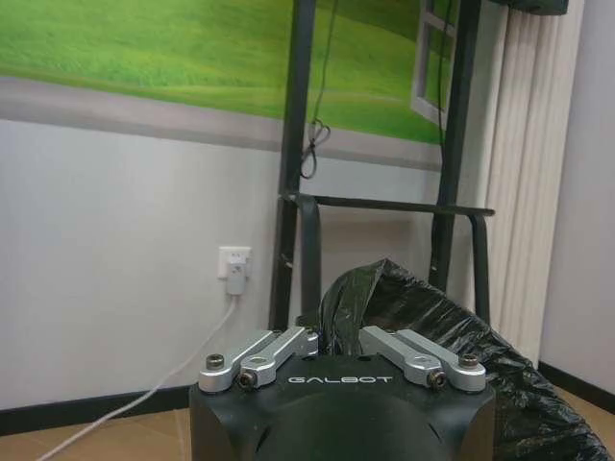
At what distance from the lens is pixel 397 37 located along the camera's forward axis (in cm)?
111.8

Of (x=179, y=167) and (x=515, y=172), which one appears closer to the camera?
(x=179, y=167)

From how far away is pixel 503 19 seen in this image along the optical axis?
3.614ft

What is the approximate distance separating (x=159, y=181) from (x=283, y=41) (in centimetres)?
48.2

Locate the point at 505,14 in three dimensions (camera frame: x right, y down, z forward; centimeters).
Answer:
(58.0, -65.0, 110.2)

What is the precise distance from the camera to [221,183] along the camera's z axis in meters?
0.97

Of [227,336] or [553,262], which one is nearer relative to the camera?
[227,336]

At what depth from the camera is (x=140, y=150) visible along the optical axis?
34.65 inches

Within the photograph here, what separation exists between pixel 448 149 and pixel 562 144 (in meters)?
0.46

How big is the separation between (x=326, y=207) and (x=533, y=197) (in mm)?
704

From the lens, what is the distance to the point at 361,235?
1.16 metres

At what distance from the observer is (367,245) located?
1.17m

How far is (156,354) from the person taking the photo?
95.8 cm

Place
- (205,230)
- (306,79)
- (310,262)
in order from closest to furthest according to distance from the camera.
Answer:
(310,262) < (306,79) < (205,230)

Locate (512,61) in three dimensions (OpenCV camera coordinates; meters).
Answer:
(0.612, -0.522, 1.126)

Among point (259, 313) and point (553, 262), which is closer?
point (259, 313)

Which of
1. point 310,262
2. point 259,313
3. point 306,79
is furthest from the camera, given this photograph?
point 259,313

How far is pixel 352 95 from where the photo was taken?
1.08 metres

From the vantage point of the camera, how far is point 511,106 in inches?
45.18

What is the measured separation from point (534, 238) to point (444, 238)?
1.201 feet

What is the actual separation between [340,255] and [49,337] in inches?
30.02

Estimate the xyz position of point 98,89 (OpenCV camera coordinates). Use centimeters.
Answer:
(-46.3, -32.2, 82.9)

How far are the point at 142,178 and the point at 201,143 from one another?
16.2cm
